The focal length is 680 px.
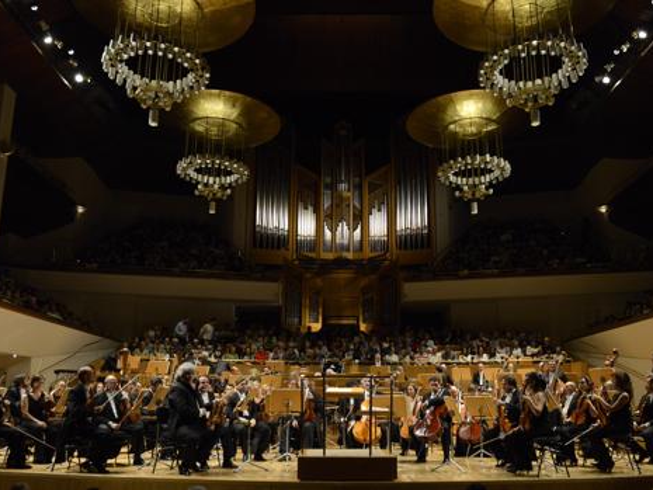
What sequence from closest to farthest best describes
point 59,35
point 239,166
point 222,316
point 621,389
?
point 621,389 < point 239,166 < point 59,35 < point 222,316

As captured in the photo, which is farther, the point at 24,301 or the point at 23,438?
the point at 24,301

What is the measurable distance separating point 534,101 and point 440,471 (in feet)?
17.0

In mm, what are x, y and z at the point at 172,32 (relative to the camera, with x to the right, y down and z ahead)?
(-2454, -3368, 10784)

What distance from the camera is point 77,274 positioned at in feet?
58.8

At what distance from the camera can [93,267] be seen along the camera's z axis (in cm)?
1806

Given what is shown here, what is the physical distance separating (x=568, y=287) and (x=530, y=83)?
9.72 metres

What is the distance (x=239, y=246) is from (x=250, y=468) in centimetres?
1311

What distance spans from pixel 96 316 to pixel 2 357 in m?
3.29

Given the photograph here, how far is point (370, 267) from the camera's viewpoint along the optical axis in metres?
18.4

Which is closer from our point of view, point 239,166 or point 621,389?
point 621,389

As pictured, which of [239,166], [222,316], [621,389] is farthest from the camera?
[222,316]

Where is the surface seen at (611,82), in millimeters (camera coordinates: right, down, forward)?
(6278, -3587, 14877)

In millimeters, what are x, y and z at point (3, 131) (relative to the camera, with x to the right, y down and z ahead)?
(-6598, -2323, 13892)

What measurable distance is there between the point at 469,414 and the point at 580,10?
6430 mm

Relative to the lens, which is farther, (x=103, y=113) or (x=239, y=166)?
(x=103, y=113)

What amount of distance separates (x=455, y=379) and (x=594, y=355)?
19.7 ft

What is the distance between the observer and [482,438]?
8.38 meters

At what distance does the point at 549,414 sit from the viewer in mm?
7572

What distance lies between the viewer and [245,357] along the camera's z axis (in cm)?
1560

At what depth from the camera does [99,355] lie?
16.9m

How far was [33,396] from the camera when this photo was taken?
743cm

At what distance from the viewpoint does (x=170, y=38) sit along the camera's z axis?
34.6 ft
